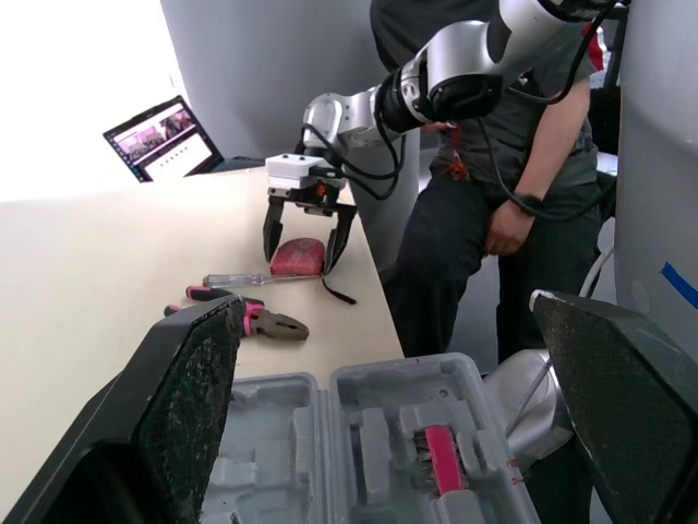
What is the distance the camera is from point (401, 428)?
1.010 feet

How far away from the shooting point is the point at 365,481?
0.915 ft

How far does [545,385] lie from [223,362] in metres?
0.41

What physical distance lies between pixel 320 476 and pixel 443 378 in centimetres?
12.0

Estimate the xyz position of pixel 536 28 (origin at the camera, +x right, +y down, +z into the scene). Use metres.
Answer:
(0.137, -0.180, 0.320)

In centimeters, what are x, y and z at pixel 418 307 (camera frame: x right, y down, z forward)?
(13.1, 7.6, 86.2)

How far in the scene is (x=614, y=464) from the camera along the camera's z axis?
2.92 inches

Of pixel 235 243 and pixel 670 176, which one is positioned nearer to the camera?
pixel 670 176

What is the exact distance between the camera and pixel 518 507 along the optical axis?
259 millimetres

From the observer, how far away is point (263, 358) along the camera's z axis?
1.270 ft

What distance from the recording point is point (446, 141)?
36.80 inches

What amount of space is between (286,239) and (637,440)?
0.49 m

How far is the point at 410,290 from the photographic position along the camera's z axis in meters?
0.87

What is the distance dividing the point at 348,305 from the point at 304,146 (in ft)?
0.60

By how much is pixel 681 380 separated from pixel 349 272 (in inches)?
16.45

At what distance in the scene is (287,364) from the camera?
0.38 m

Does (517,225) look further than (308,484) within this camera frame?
Yes

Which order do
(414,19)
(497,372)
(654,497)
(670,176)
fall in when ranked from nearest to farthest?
(654,497) → (670,176) → (497,372) → (414,19)

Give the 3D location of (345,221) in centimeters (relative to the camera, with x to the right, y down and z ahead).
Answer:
(-0.7, -5.2, 46.9)

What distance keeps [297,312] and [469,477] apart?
0.726 ft

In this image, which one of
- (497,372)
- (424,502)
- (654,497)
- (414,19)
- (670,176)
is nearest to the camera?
(654,497)

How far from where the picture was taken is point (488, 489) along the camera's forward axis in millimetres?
271

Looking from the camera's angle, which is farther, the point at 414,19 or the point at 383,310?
the point at 414,19
